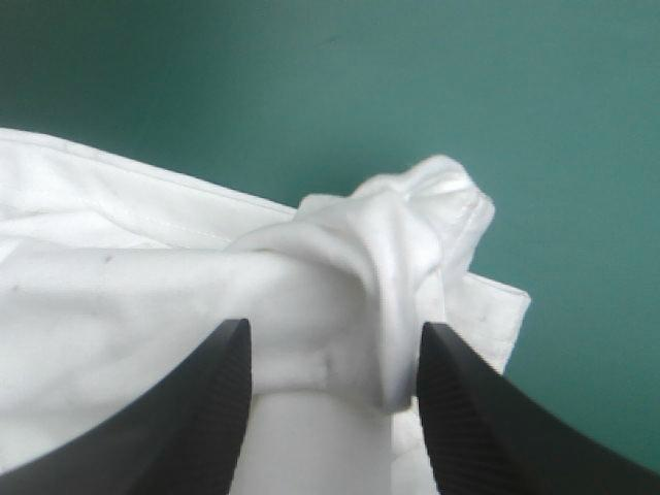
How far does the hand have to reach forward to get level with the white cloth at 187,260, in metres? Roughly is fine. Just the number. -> 0.03
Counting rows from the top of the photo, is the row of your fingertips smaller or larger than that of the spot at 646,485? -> smaller
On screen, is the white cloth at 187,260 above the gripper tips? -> yes
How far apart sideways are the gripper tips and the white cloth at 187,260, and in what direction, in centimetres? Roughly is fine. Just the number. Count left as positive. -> +4
